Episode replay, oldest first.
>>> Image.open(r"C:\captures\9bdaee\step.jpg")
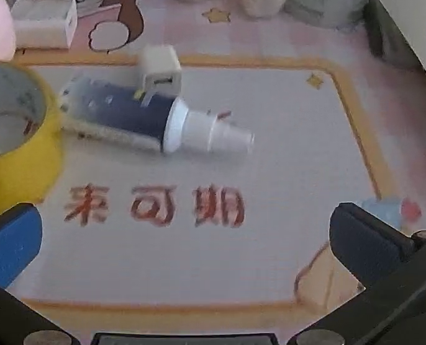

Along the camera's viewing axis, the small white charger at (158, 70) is 28.9 cm out.
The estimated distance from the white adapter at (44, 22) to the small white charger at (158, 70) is 10.5 cm.
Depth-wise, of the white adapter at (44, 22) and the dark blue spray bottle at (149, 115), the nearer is the dark blue spray bottle.
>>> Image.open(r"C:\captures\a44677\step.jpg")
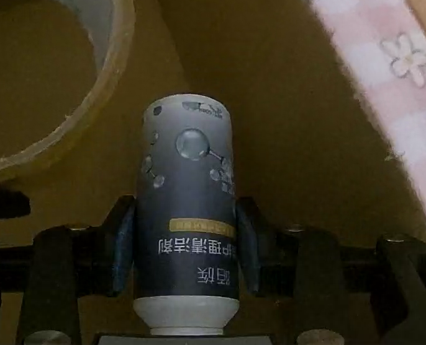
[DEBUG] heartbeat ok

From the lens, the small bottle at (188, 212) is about 12.2 cm away.
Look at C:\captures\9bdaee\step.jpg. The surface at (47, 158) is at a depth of 23.6 cm.
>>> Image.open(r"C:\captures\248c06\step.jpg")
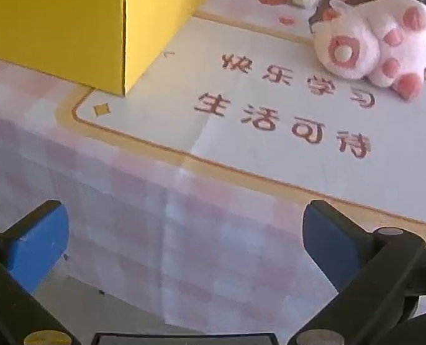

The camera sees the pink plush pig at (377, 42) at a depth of 35.4 cm.
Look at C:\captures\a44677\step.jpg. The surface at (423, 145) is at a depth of 25.1 cm.
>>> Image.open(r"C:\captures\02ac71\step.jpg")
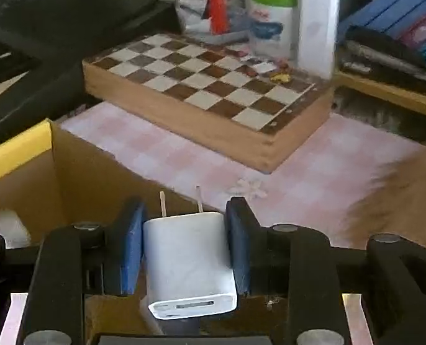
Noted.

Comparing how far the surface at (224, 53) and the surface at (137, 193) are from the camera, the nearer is the surface at (137, 193).
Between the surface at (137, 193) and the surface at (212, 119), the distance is 19.4 cm.
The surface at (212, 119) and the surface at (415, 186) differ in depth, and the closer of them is the surface at (415, 186).
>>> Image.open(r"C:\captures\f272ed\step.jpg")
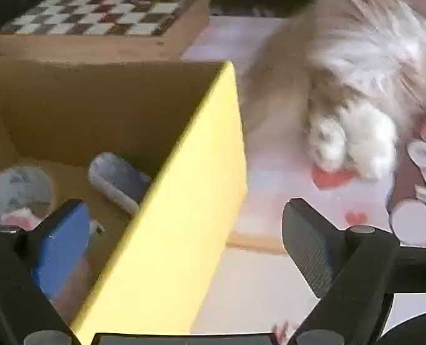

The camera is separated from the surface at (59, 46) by 55.0 cm.
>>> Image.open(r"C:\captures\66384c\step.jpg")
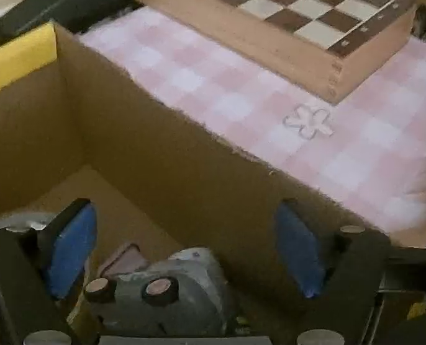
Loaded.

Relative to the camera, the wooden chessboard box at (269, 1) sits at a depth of 38.3 cm.
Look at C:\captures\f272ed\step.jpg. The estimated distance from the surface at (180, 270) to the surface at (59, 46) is 40.8 cm.
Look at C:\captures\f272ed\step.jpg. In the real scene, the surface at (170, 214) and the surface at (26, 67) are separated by 20.6 cm, point to point.
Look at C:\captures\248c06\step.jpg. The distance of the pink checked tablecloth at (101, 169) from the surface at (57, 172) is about 4.1 cm.
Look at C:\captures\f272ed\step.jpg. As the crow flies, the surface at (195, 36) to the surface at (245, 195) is 28.7 cm.
